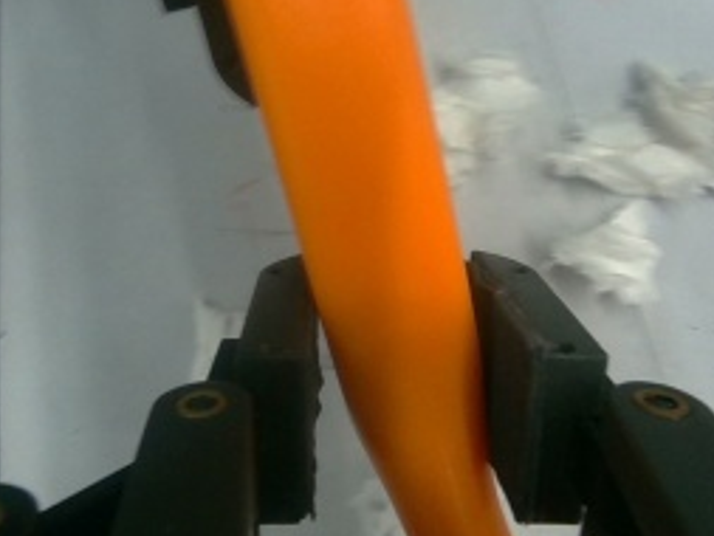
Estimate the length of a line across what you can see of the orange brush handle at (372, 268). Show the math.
Real span: about 2.1 cm
Edge pixels: (312, 284), (457, 248)
Apparent span = sqrt((457 - 312)^2 + (284 - 248)^2) = 149 px
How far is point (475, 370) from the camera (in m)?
0.088
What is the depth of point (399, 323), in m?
0.083
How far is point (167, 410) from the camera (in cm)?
6.8
